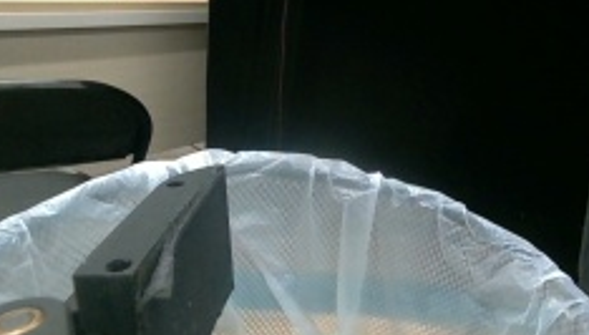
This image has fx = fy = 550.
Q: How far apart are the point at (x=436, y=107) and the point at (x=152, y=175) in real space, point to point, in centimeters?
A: 123.1 centimeters
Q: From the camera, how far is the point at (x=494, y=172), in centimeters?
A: 132.4 centimeters
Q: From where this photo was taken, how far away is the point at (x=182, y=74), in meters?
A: 1.717 meters
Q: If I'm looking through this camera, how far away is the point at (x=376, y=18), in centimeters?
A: 146.4 centimeters
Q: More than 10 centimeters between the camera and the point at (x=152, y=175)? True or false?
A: true
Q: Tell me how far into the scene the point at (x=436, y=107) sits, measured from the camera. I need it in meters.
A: 1.398 meters
